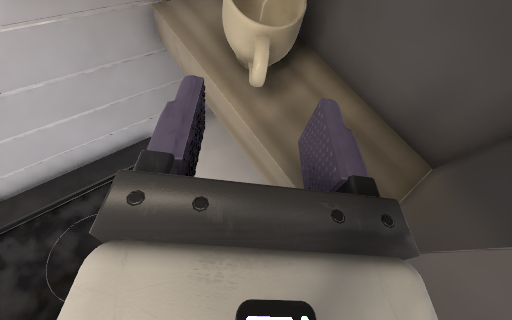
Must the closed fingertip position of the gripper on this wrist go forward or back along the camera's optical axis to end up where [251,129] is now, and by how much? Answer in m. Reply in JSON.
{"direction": "forward", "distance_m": 0.112}

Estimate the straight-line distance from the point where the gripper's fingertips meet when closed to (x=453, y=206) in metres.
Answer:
0.15

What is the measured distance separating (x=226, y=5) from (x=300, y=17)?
3.02 inches

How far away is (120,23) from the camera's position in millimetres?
299

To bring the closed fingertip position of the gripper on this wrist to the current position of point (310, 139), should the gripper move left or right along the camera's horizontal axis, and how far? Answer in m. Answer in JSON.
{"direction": "right", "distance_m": 0.030}

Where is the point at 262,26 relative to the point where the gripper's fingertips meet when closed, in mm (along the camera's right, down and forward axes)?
(5, -98, 74)

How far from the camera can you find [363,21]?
0.25 metres

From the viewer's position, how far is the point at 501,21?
170 mm

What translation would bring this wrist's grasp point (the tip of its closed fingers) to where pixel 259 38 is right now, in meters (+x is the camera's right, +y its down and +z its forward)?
(0.002, -0.088, 0.076)

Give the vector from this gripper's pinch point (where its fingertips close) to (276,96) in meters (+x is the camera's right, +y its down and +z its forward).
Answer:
(0.024, -0.052, 0.141)

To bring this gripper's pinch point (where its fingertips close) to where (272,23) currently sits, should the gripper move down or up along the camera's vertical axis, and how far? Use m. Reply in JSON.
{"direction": "up", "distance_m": 0.167}

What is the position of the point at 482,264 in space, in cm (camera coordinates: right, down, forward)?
(11.0, 5.1, 10.5)

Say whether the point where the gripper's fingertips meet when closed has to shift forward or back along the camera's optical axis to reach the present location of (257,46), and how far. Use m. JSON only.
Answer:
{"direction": "forward", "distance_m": 0.070}

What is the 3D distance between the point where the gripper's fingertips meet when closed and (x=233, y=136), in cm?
16.5

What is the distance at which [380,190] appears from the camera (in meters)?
0.24

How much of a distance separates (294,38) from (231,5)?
0.244 ft

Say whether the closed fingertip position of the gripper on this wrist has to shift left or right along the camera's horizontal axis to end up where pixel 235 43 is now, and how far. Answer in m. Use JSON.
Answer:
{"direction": "left", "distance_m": 0.023}

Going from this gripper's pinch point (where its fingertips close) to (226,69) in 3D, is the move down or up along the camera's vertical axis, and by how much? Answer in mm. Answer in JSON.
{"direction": "up", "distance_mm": 88}

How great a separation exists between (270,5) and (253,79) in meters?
0.17

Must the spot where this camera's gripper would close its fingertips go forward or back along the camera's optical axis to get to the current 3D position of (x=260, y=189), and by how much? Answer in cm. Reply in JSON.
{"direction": "back", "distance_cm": 5.9}
